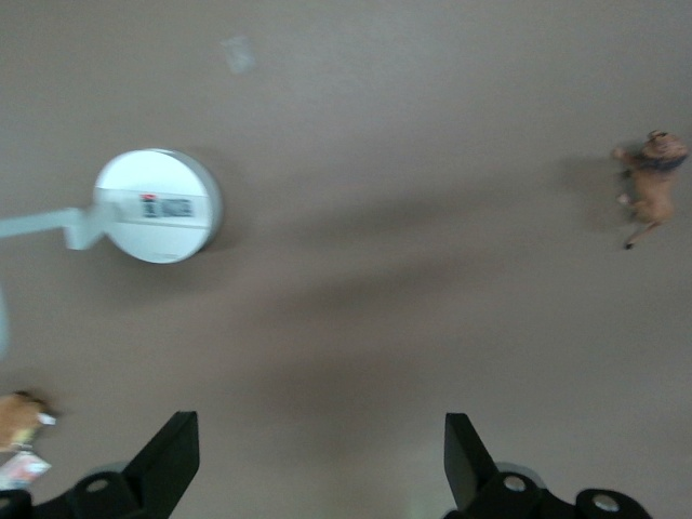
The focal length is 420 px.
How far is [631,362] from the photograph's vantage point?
50.5 cm

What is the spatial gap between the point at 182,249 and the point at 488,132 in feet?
1.119

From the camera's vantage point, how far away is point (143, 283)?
1.607 feet

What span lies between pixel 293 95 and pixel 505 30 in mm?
214

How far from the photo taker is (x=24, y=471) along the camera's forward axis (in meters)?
0.577

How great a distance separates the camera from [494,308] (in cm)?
48.8

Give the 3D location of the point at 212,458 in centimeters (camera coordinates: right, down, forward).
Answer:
(-18.7, 26.6, 56.9)

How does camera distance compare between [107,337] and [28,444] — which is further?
[28,444]

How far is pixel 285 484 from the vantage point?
579 mm

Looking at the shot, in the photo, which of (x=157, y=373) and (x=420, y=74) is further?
(x=157, y=373)

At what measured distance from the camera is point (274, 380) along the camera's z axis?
1.726 ft

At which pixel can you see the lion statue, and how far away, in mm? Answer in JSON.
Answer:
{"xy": [649, 185], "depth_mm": 429}

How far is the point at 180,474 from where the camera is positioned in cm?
13.6

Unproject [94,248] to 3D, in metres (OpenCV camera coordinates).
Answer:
(-0.293, -0.019, 0.478)

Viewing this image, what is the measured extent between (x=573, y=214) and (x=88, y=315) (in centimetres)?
57.4

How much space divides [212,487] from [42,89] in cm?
53.1

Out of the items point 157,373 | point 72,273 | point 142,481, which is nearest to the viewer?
point 142,481

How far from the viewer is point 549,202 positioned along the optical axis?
0.448 metres
